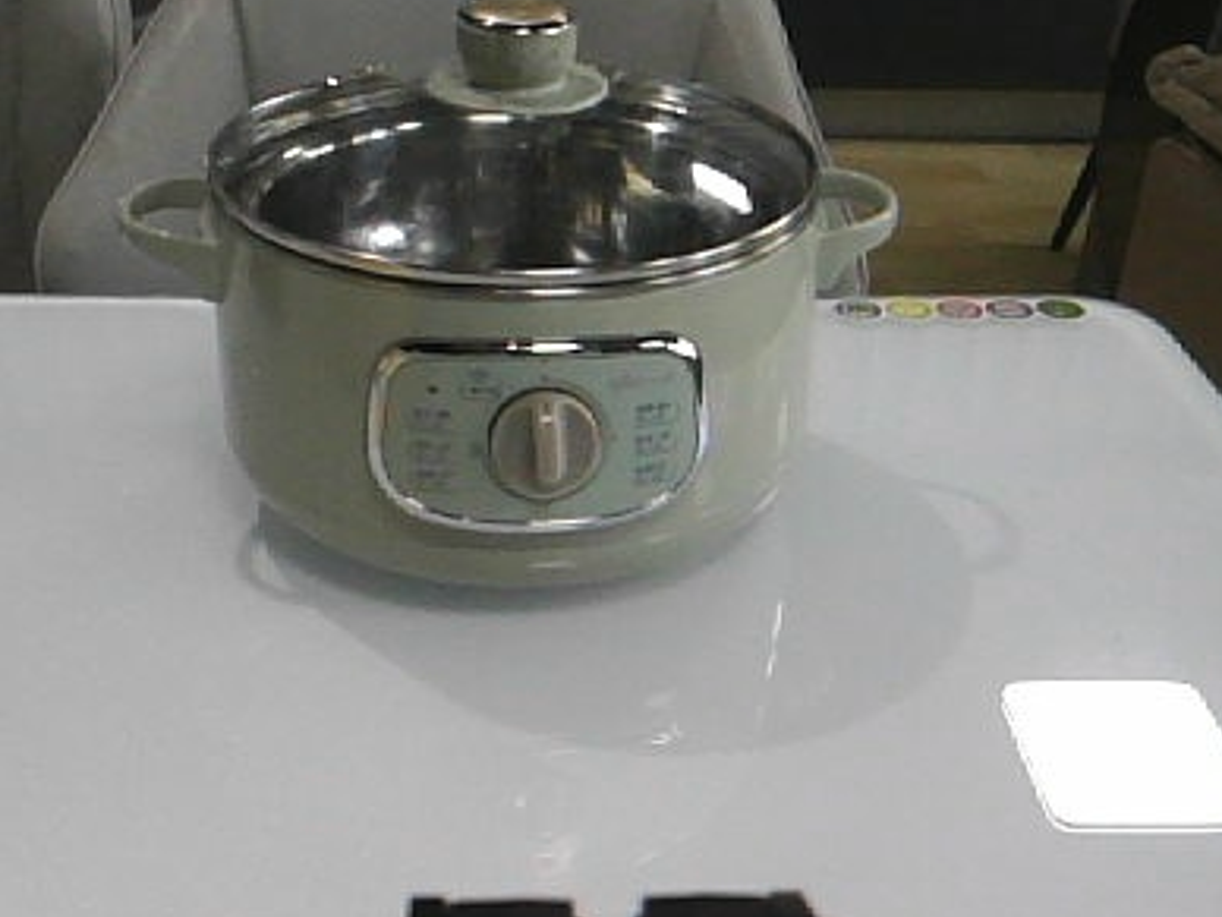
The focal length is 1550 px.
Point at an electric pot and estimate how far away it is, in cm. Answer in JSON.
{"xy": [514, 282], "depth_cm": 51.8}
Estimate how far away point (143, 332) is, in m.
0.80
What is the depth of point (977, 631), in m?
0.60
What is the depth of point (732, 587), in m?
0.62
